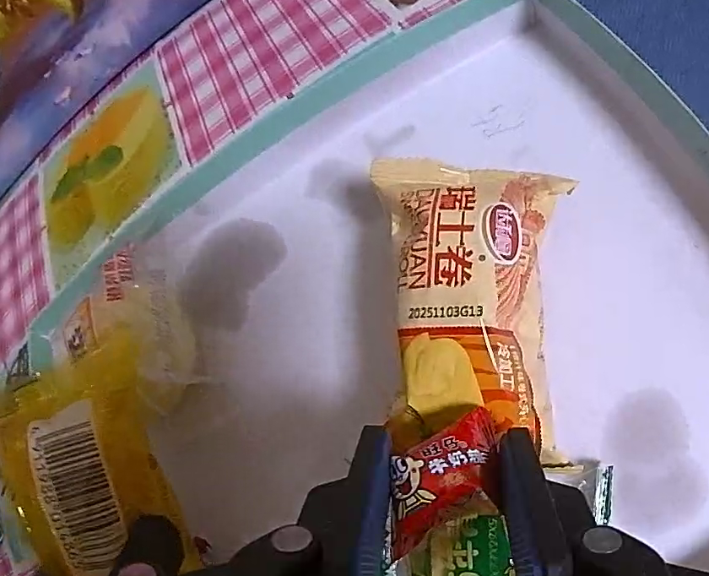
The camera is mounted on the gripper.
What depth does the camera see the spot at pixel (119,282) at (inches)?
The camera is 7.4 in from the spot at pixel (119,282).
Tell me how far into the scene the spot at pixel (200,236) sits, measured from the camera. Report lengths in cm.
23.2 cm, roughly.
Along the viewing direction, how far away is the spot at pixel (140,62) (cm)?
The depth is 30.8 cm.
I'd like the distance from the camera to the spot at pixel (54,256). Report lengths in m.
0.285 m from the camera.
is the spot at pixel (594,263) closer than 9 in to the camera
yes
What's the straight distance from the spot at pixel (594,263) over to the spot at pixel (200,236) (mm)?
I'd say 168 mm.
